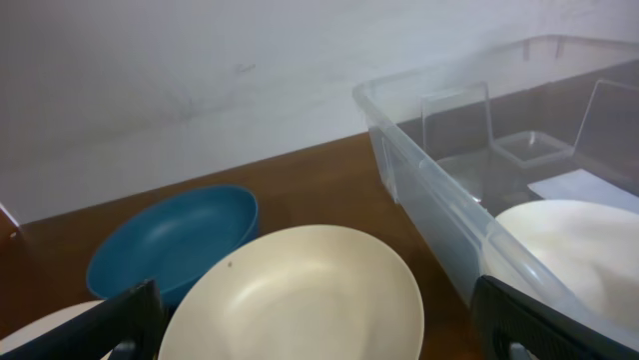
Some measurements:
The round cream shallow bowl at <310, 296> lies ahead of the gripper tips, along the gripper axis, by 16 centimetres.
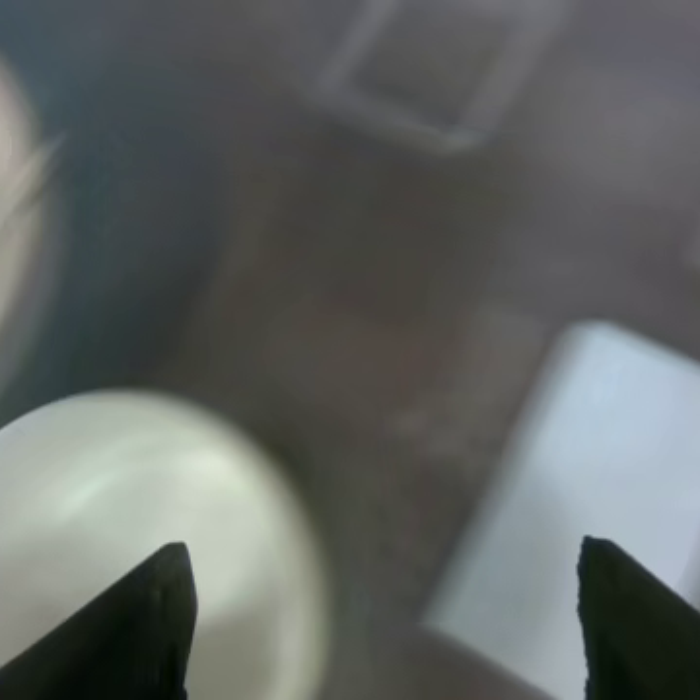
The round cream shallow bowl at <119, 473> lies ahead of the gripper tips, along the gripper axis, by 10 centimetres.
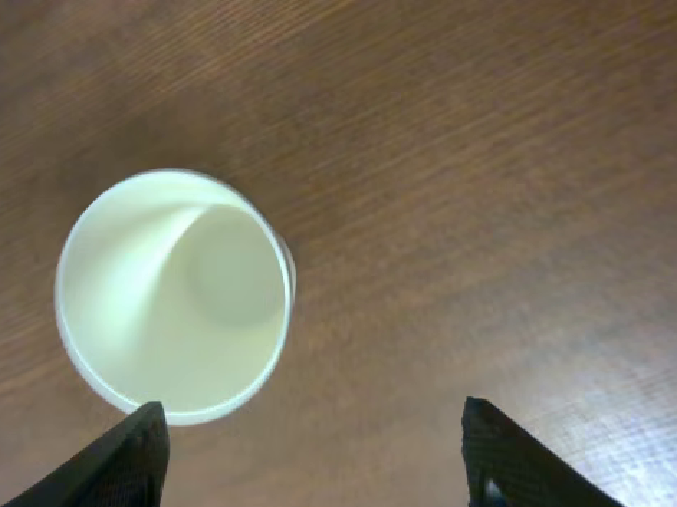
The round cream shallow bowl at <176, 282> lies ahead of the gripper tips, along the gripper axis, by 12 centimetres.
